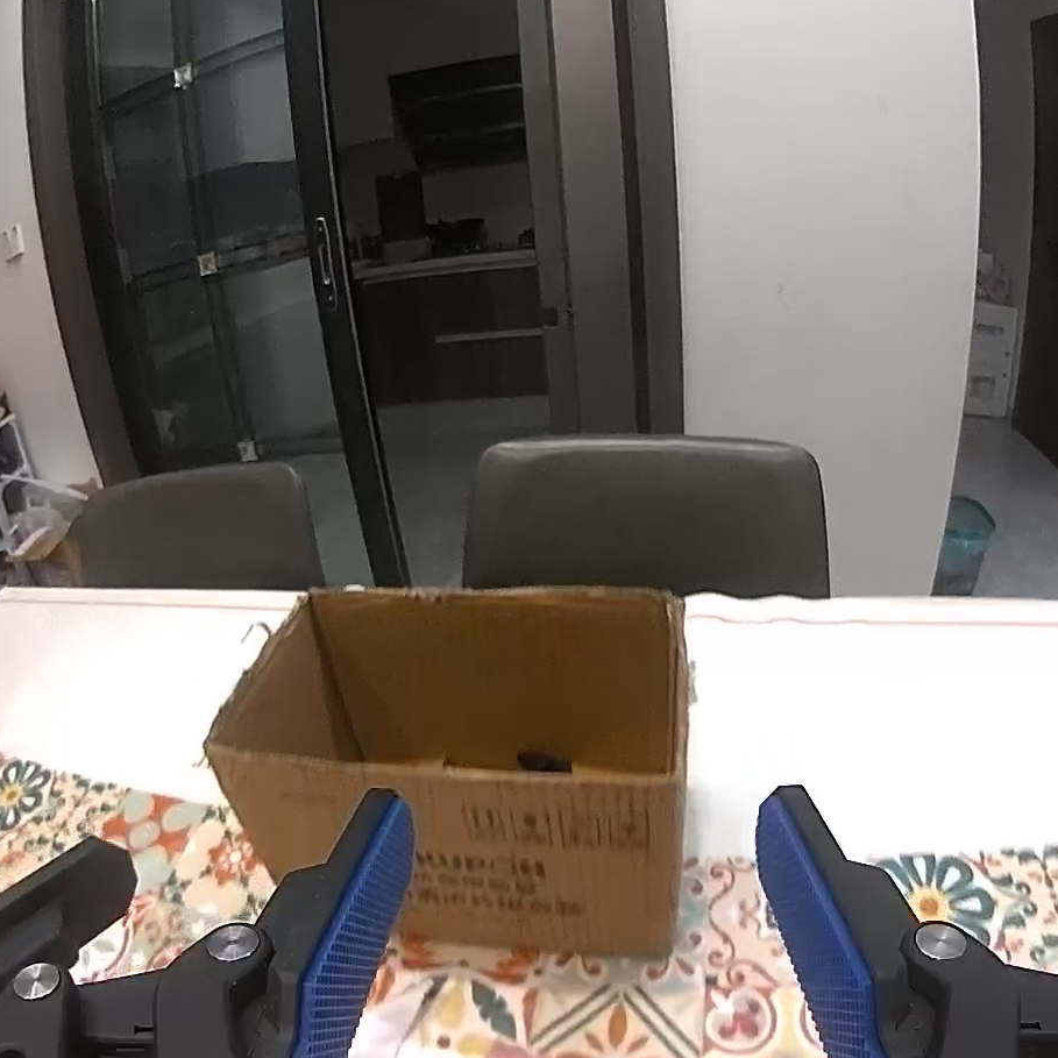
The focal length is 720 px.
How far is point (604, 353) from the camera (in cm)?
155.6
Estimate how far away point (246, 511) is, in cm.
75.7
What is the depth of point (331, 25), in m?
2.504
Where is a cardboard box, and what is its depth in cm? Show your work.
Position in the image: (420, 695)
Endpoints: (438, 937), (452, 591)
Span in pixels = sqrt((452 - 438)^2 + (937 - 591)^2) = 346 px
Physical span ≈ 20.1 cm
Depth = focal length * physical span / span in pixels = 720 * 20.1 / 346 = 41.8 cm
